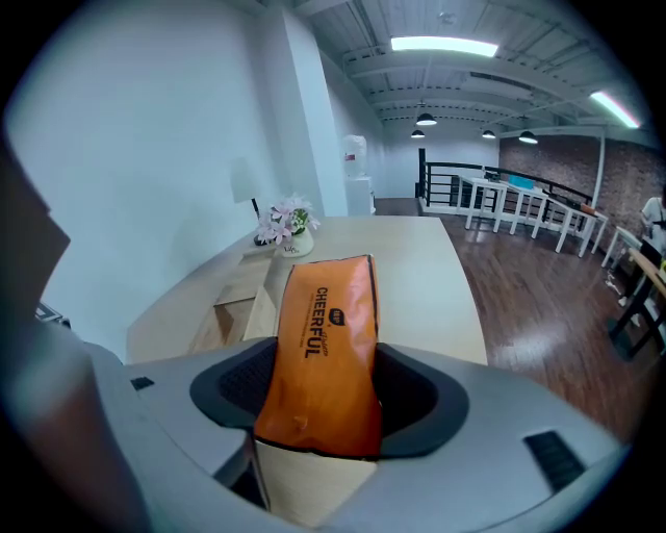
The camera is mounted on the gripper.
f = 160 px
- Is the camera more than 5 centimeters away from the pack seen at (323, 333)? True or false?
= True.
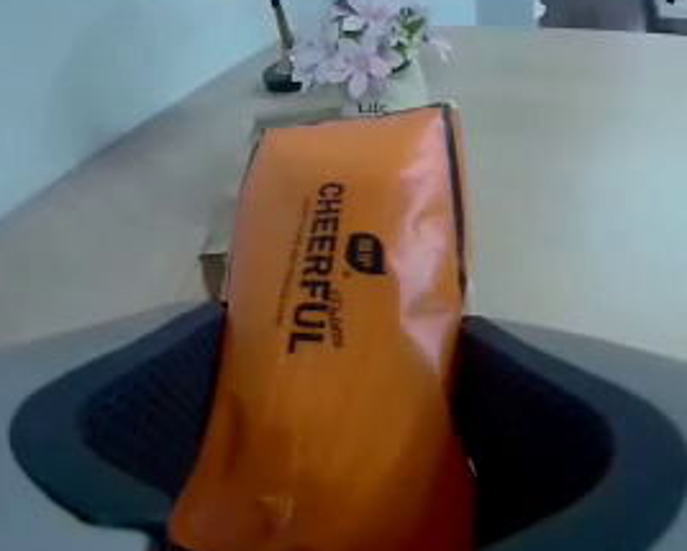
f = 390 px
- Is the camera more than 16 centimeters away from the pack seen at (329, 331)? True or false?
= False.
